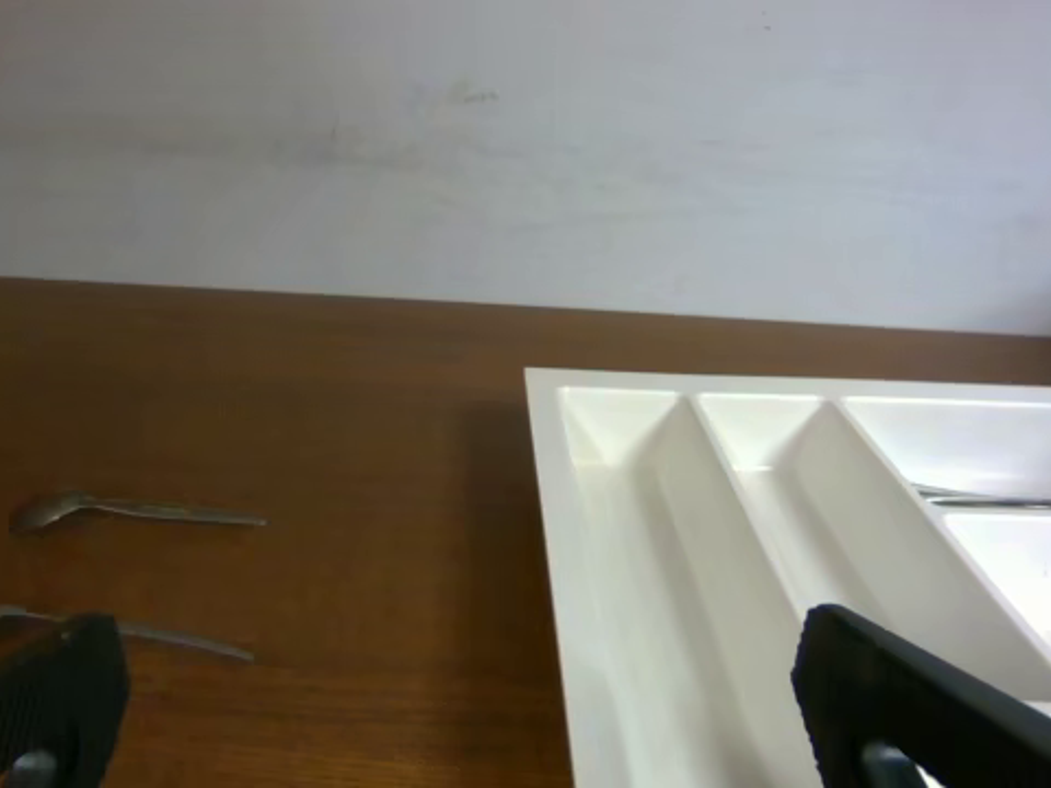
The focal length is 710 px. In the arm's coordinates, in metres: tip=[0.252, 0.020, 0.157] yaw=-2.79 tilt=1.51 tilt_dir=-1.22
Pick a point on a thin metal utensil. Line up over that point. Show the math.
Thin metal utensil: at (5, 611)
Going straight down, the gripper lands: below the image
Error right in the image: about -0.196 m
Error up in the image: about 0.156 m
Image right, in the arm's axes = (cos(yaw), sin(yaw)) = (cos(-2.79), sin(-2.79)) = (-0.939, -0.344)
Image up, in the arm's axes = (-sin(yaw), cos(yaw)) = (0.344, -0.939)
Move = error right * image right + error up * image up = -0.196 * (-0.939, -0.344) + 0.156 * (0.344, -0.939) = (0.238, -0.079) m
New position = tip + move = (0.252, 0.020) + (0.238, -0.079) = (0.490, -0.059) m
Length of the move = sqrt(0.238^2 + (-0.079)^2) = 0.251 m
Lined up already (within 0.02 m)? 0.251 >= 0.02, so no
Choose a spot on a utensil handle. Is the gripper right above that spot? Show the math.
Utensil handle: at (125, 506)
Going straight down, the gripper lands: below the image
Error right in the image: about -0.173 m
Error up in the image: about 0.230 m
Image right, in the arm's axes = (cos(yaw), sin(yaw)) = (cos(-2.79), sin(-2.79)) = (-0.939, -0.344)
Image up, in the arm's axes = (-sin(yaw), cos(yaw)) = (0.344, -0.939)
Move = error right * image right + error up * image up = -0.173 * (-0.939, -0.344) + 0.230 * (0.344, -0.939) = (0.242, -0.156) m
New position = tip + move = (0.252, 0.020) + (0.242, -0.156) = (0.494, -0.136) m
Length of the move = sqrt(0.242^2 + (-0.156)^2) = 0.288 m
Lined up (within 0.02 m)? 0.288 >= 0.02, so no
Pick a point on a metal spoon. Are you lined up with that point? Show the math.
Metal spoon: at (42, 511)
Going straight down, the gripper lands: below the image
Error right in the image: about -0.215 m
Error up in the image: about 0.224 m
Image right, in the arm's axes = (cos(yaw), sin(yaw)) = (cos(-2.79), sin(-2.79)) = (-0.939, -0.344)
Image up, in the arm's axes = (-sin(yaw), cos(yaw)) = (0.344, -0.939)
Move = error right * image right + error up * image up = -0.215 * (-0.939, -0.344) + 0.224 * (0.344, -0.939) = (0.279, -0.136) m
New position = tip + move = (0.252, 0.020) + (0.279, -0.136) = (0.531, -0.116) m
Length of the move = sqrt(0.279^2 + (-0.136)^2) = 0.310 m
Lined up (within 0.02 m)? 0.310 >= 0.02, so no
